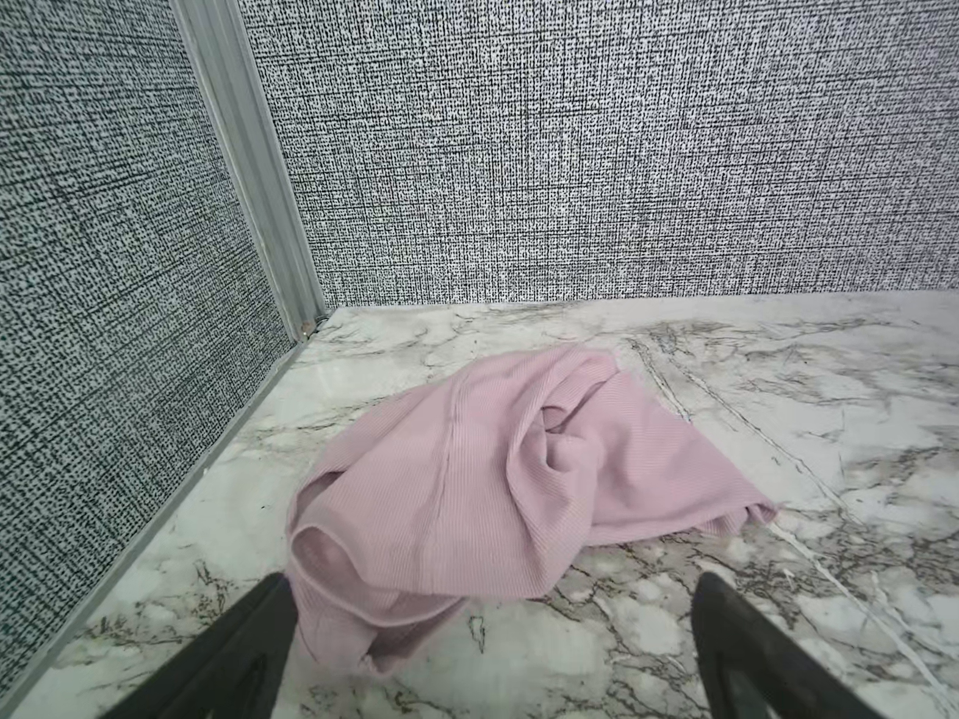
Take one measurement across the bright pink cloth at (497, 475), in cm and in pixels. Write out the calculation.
Physical size ~ 12.5 cm
Edges: (456, 373), (545, 592)
Apparent size = sqrt((545 - 456)**2 + (592 - 373)**2) = 236 px
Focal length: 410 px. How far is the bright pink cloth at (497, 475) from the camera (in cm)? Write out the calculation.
Depth = focal length * physical size / apparent size = 410 * 12.5 / 236 = 21.7 cm
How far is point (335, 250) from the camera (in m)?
0.506
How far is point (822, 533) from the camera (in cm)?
22.6
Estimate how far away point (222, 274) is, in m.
0.414
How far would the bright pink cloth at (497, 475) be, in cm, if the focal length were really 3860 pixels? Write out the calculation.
Depth = focal length * physical size / apparent size = 3860 * 12.5 / 236 = 204.4 cm
